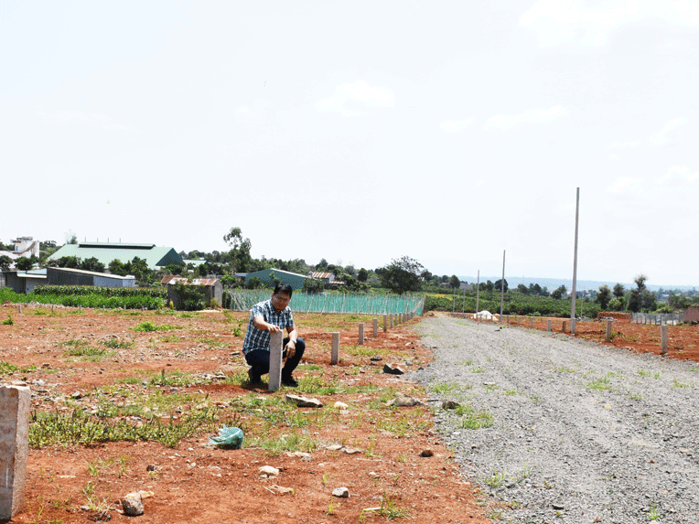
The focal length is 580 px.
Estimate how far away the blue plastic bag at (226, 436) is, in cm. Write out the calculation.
Edges: (209, 438), (243, 438)
Physical size ≈ 35.4 cm
Size in pixels = 243 - 209 = 34 px
Distance from the camera = focal length * physical size / size in pixels = 580 * 35.4 / 34 = 603.9 cm
